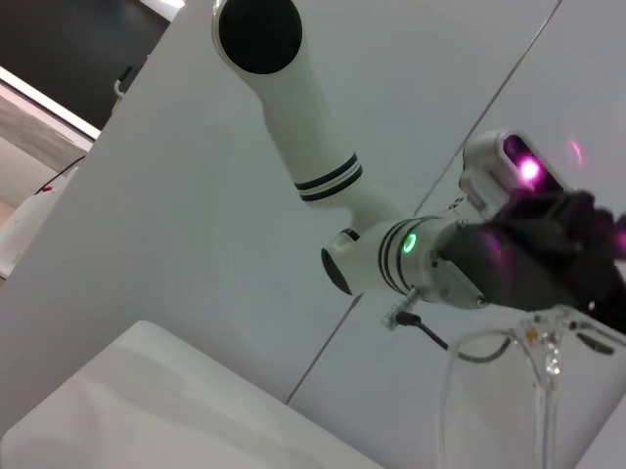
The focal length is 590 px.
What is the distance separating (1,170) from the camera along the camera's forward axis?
3927 mm

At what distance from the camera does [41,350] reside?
0.751 meters

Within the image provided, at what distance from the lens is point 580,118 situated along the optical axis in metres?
0.724

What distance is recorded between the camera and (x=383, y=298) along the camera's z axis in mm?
755

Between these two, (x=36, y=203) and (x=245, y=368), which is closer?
(x=245, y=368)

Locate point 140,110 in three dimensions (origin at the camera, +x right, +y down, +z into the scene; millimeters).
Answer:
(-216, -151, 718)

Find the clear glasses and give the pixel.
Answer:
(528, 364)

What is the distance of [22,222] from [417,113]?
1936 millimetres

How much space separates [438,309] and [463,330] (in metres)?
0.044

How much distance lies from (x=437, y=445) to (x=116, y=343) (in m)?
0.435

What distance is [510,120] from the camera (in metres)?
0.723

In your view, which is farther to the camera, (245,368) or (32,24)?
(32,24)

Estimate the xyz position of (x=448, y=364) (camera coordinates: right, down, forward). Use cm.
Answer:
(16.4, 16.4, 75.5)

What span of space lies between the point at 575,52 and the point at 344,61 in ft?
0.902

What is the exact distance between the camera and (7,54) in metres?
3.769

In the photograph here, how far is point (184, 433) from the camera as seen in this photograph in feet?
1.672

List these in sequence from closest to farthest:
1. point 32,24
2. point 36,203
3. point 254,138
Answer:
point 254,138 → point 36,203 → point 32,24

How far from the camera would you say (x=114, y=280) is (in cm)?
74.2
